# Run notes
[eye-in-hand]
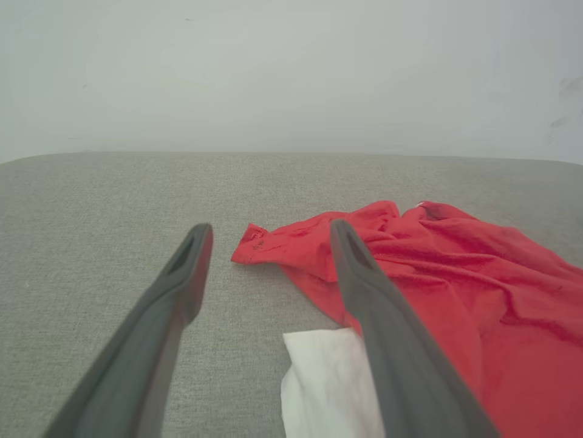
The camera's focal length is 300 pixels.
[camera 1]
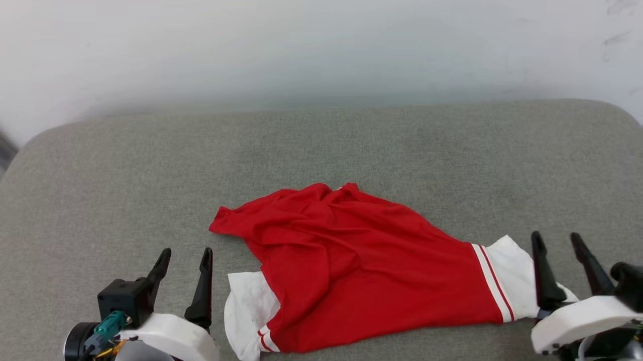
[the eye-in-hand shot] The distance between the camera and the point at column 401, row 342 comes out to 63 mm.
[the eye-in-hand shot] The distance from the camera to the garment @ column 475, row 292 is 242 mm.
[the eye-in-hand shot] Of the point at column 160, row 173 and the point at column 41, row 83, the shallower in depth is the point at column 160, row 173.
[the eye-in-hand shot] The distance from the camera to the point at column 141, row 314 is 67 mm.
